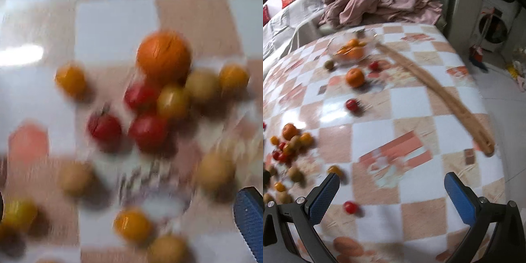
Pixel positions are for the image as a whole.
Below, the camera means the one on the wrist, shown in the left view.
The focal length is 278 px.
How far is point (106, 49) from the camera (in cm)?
20.5
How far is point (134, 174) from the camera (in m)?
0.177
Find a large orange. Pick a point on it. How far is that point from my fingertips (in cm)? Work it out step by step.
Where the fingertips would meet: at (116, 180), depth ≈ 13.1 cm
Large orange: at (162, 55), depth ≈ 17.1 cm
Forward = object depth − fingertip depth = 17.1 − 13.1 = 4.0 cm
Right of the fingertips ≈ 2.9 cm
Down from the fingertips ≈ -6.8 cm
Distance = √(forward² + right² + down²) = √(4.0² + 2.9² + (-6.8)²) = 8.4 cm
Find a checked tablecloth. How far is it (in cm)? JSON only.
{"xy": [109, 24], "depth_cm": 21.1}
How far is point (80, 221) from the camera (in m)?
0.169
